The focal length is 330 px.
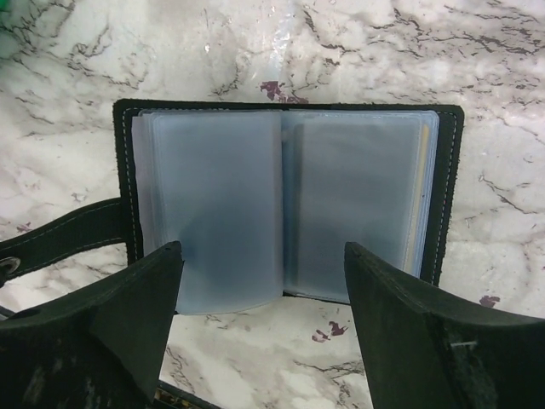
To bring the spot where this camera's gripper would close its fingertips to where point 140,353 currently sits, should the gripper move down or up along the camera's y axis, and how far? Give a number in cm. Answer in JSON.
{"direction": "down", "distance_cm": 2.6}

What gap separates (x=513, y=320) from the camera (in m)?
0.064

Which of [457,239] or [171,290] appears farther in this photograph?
[457,239]

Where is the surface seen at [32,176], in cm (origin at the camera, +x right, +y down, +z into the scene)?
(-16.0, -2.0, 21.7)

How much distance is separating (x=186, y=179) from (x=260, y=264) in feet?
0.177

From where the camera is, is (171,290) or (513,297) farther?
(513,297)

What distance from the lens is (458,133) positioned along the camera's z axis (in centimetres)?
14.8

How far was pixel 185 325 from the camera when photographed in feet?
0.713

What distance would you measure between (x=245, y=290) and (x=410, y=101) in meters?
0.119

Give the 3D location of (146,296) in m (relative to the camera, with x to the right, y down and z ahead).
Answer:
(-0.042, 0.029, 0.108)

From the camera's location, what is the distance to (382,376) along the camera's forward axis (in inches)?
3.81

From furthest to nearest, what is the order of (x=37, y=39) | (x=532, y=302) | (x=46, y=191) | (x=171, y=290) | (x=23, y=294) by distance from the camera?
(x=23, y=294) > (x=46, y=191) > (x=37, y=39) > (x=532, y=302) > (x=171, y=290)

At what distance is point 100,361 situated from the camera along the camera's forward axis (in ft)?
0.263

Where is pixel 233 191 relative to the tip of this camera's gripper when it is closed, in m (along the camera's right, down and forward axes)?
(-0.013, -0.027, 0.002)

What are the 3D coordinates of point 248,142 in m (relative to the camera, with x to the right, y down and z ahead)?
(-0.012, -0.028, 0.147)

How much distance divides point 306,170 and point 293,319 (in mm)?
91

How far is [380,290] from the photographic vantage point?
3.86 inches

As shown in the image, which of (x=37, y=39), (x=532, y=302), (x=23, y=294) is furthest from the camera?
(x=23, y=294)

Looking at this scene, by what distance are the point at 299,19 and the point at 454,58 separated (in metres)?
0.071

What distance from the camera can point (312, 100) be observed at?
0.532 feet

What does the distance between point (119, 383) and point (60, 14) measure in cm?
19.7

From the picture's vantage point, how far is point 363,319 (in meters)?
0.118

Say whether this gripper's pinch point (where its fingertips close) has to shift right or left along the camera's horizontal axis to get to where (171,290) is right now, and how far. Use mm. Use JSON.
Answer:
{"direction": "left", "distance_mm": 36}

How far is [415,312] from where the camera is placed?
0.242 ft

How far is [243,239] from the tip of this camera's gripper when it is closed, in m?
0.013

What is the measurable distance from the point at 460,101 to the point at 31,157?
0.249 metres

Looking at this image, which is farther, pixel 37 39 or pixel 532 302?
pixel 37 39
